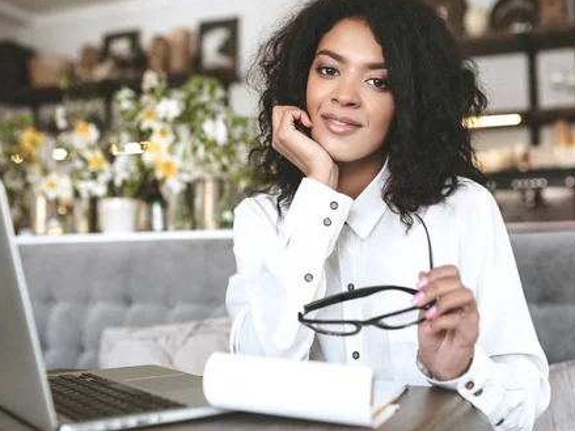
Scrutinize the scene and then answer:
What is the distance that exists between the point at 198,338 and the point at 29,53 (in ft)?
16.7

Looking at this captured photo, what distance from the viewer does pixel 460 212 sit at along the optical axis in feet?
3.84

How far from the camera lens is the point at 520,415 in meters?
0.92

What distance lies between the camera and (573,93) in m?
4.24

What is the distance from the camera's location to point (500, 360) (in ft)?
3.31

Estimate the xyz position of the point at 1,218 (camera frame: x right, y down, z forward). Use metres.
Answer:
(-0.25, 0.00, 0.62)

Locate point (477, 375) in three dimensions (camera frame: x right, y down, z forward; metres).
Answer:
(0.24, 0.20, 0.84)

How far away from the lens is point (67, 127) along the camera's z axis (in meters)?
2.59

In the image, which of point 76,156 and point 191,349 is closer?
point 191,349

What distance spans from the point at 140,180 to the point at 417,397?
1647mm

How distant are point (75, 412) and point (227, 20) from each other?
4.92 meters

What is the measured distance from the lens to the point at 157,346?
1.73 meters

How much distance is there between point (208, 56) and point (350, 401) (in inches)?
192

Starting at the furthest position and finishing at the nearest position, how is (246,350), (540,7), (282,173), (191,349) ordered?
(540,7), (191,349), (282,173), (246,350)

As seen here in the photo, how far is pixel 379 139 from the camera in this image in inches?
49.3

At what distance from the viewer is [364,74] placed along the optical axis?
1247mm

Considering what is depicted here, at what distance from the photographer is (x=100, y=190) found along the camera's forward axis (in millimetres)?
2283

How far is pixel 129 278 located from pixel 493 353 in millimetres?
1333

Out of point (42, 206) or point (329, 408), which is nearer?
point (329, 408)

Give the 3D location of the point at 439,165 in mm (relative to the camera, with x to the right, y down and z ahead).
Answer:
(287, -94, 1277)

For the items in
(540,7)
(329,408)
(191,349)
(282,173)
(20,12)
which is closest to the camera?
(329,408)

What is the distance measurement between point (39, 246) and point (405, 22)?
1.46 metres

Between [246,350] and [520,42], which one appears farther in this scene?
[520,42]
